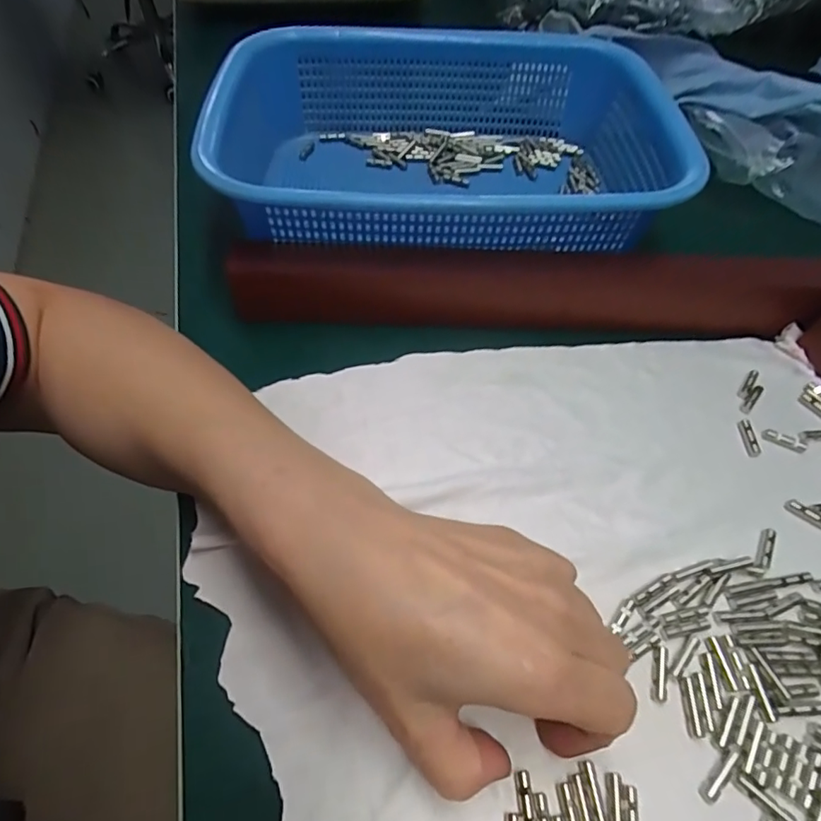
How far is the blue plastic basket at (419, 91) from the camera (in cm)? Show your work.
Edges: (192, 139), (707, 156)
Actual span ≈ 34.7 cm
Span in the image = √((707 − 192)² + (156 − 139)²) = 515 px
Focal length ≈ 510 px
Distance = focal length × actual span ÷ span in the image = 510 × 34.7 ÷ 515 = 34.4 cm
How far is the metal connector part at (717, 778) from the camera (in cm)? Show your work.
Edges: (738, 748), (705, 801)
Actual span ≈ 2.3 cm
Span in the image = √((738 − 705)² + (801 − 748)²) = 62 px
Distance = focal length × actual span ÷ span in the image = 510 × 2.3 ÷ 62 = 18.9 cm
